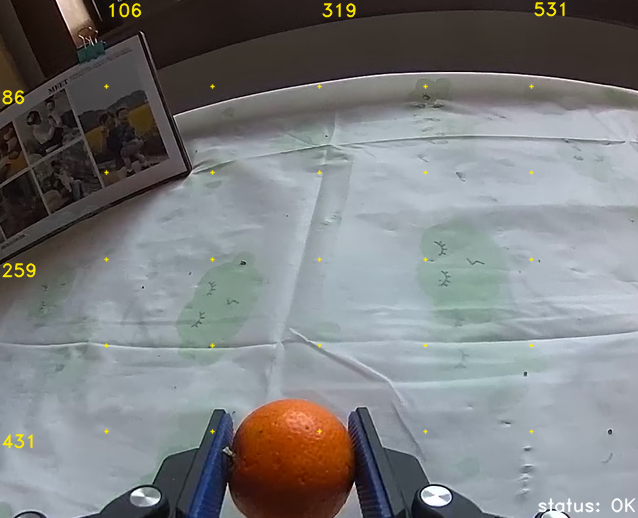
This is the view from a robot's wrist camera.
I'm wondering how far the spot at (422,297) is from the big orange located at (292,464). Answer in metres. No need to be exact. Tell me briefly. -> Best guess: 0.11 m.
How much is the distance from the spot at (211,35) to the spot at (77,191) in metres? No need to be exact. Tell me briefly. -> About 0.44 m, straight-line.
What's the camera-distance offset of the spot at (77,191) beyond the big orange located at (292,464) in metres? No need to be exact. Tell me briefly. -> Close to 0.24 m.
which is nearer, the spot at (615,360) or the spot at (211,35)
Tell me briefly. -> The spot at (615,360) is the nearer one.
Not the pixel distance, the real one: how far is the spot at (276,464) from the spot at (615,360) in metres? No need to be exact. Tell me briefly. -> Roughly 0.14 m in a straight line.
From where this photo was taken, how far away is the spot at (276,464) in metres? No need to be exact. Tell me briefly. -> Roughly 0.09 m from the viewpoint.
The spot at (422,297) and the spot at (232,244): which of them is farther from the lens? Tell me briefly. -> My answer is the spot at (232,244).
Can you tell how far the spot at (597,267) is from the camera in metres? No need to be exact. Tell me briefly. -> Approximately 0.17 m.
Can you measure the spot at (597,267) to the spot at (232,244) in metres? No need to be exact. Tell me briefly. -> approx 0.21 m
